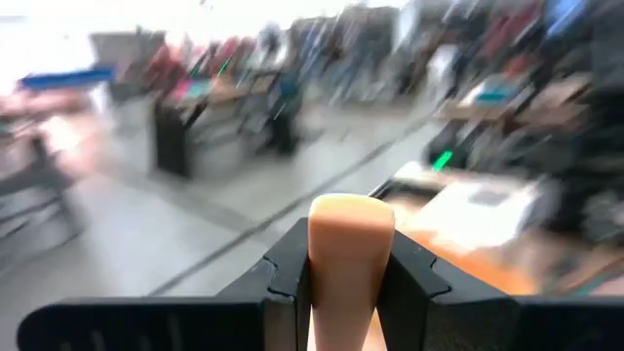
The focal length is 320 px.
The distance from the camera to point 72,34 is 3.80 metres.
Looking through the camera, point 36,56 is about 3.66 metres away.
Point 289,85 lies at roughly 4.50 metres from the camera.
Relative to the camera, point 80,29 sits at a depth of 3.83 metres.
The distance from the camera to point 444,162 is 1.94 metres.
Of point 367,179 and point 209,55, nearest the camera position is point 367,179.
